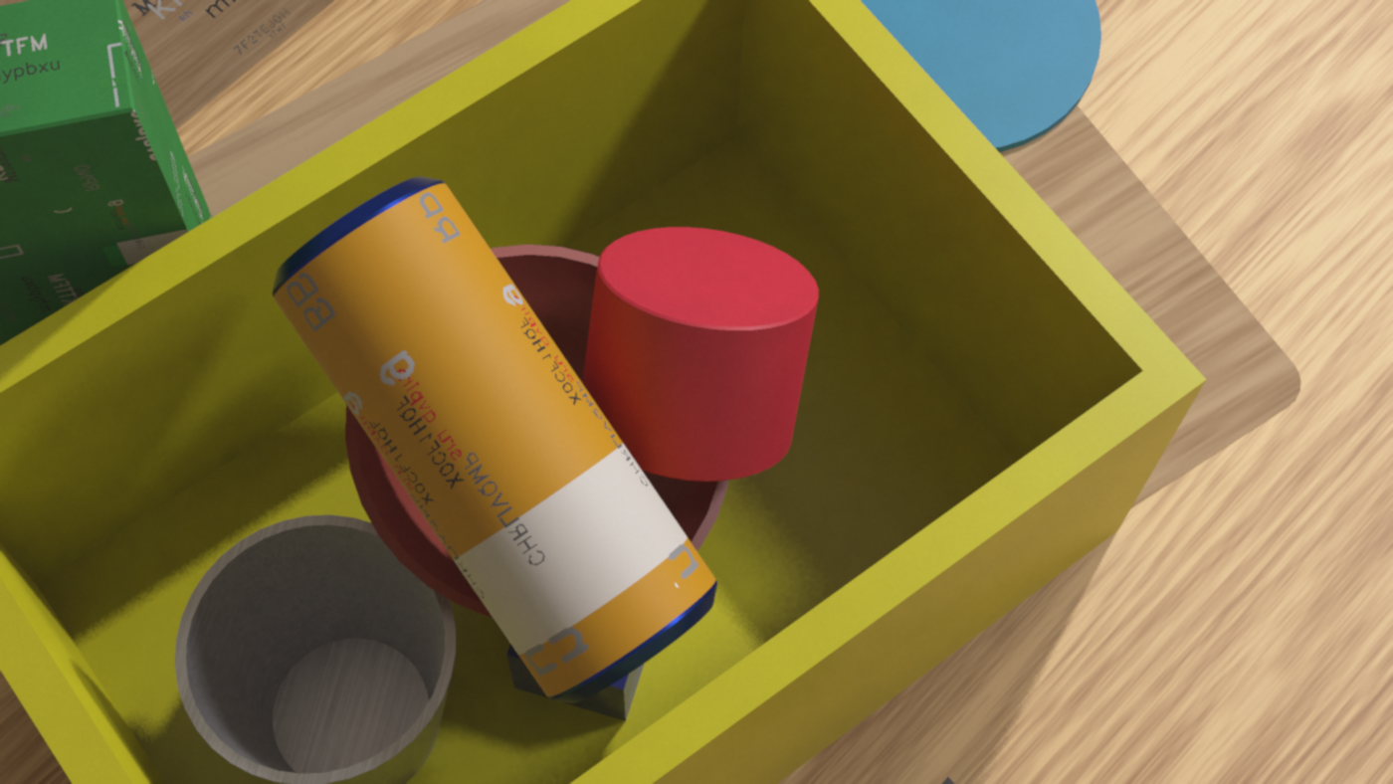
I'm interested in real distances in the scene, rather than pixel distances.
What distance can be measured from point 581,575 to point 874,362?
0.204 m

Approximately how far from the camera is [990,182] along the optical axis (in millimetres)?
589

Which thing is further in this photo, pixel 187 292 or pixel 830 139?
pixel 830 139

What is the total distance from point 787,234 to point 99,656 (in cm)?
26.3

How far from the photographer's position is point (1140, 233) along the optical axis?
71.9cm

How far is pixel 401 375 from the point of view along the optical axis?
518 mm

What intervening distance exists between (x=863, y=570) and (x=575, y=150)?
0.528 ft

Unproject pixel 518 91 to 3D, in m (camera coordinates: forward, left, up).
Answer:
(0.608, 0.051, 0.087)

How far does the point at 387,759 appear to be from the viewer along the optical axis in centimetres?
56.3

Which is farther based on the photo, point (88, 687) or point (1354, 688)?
point (1354, 688)

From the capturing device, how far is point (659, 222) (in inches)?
28.14

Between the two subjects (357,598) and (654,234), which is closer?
(654,234)

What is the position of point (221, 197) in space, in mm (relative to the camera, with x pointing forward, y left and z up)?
(719, 163, 67)

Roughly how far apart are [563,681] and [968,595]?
0.130 metres

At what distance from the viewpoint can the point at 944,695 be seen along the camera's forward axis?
653mm

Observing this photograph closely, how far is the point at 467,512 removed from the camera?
0.522m

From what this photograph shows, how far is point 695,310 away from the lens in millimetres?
539

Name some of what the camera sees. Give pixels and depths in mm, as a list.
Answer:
- cylinder (699,350): 536 mm
- cup (316,656): 648 mm
